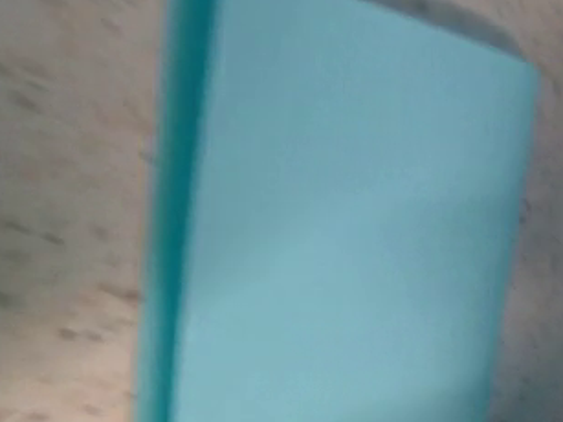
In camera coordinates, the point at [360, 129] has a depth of 15.0 cm.
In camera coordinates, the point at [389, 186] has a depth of 15.7 cm.
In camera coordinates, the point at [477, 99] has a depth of 17.0 cm.
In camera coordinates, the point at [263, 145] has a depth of 13.8 cm.
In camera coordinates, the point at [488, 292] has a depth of 18.1 cm.
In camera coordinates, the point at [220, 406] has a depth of 13.8 cm.
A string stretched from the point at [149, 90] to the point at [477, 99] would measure 8.2 cm.
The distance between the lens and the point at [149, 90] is 12.5 cm.
